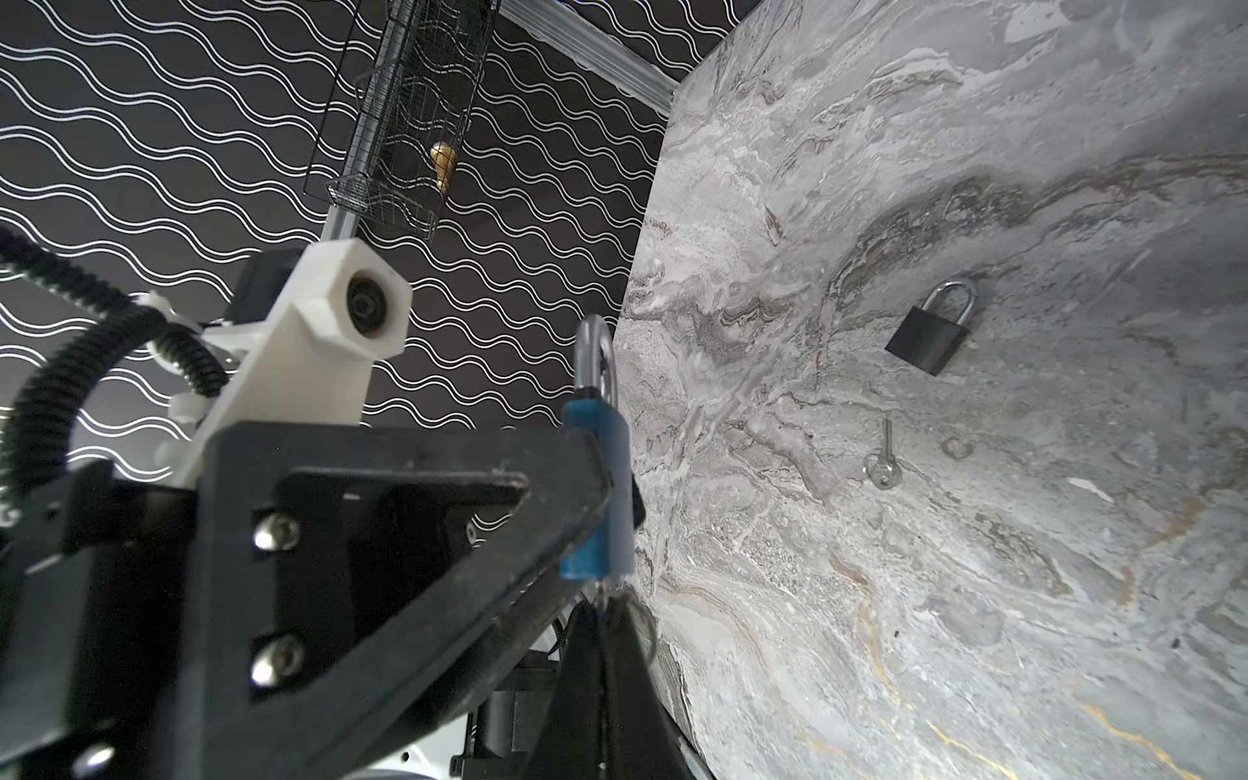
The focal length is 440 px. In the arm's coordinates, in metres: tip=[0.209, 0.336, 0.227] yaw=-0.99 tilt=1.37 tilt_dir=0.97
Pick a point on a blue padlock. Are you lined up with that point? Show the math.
Blue padlock: at (598, 433)
Where the gripper would land if lowered straight down: (597, 628)
Offset right in the image ≈ 0.022 m
Offset up in the image ≈ 0.030 m
Image right, in the arm's axes = (cos(yaw), sin(yaw)) = (cos(-0.99), sin(-0.99)) = (0.549, -0.836)
Image up, in the arm's axes = (-sin(yaw), cos(yaw)) = (0.836, 0.549)
Move = offset right × image right + offset up × image up = 0.022 × (0.549, -0.836) + 0.030 × (0.836, 0.549) = (0.037, -0.002) m
New position = tip + move = (0.209, 0.336) + (0.037, -0.002) = (0.246, 0.334) m
Distance to move = √(0.037² + (-0.002)²) = 0.037 m
Lined up (within 0.02 m)? 0.037 ≥ 0.02, so no
